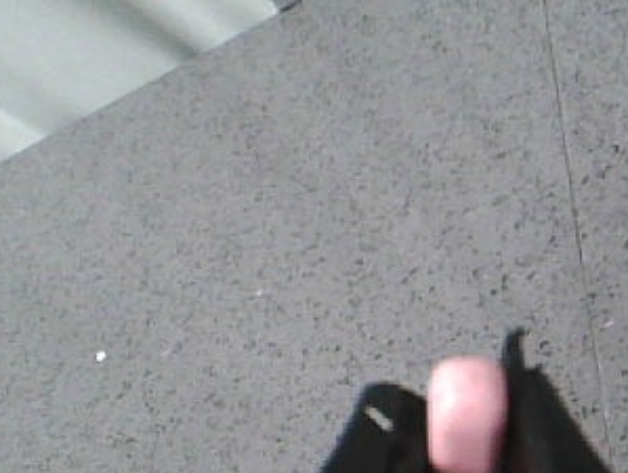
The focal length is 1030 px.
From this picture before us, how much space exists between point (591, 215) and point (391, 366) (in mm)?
95

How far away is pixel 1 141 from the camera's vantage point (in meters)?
0.70

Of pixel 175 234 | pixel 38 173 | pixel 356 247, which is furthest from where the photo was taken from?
pixel 38 173

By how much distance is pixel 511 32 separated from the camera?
458 millimetres

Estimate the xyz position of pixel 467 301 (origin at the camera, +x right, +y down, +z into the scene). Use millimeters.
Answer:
(58, 25, 389)

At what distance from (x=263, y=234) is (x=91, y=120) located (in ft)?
0.72

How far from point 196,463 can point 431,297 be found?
12.0cm

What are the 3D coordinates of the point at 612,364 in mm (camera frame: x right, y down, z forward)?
(98, 42, 334)

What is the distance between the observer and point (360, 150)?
1.579 ft

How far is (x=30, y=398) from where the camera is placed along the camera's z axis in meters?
0.54

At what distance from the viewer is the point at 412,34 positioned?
504 mm

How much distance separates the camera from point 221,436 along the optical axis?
436mm

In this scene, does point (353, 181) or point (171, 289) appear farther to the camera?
point (171, 289)

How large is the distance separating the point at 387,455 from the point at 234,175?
0.45 metres

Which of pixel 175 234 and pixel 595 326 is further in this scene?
pixel 175 234

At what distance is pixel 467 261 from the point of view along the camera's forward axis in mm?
400

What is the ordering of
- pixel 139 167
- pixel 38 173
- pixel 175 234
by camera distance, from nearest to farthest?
pixel 175 234, pixel 139 167, pixel 38 173

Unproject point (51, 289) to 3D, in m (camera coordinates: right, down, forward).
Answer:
(-0.140, 0.027, 0.584)

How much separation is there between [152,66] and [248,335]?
243mm

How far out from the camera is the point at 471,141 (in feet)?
1.43

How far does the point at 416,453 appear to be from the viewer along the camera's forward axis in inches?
3.79

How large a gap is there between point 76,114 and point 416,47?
0.27 m

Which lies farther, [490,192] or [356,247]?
[356,247]
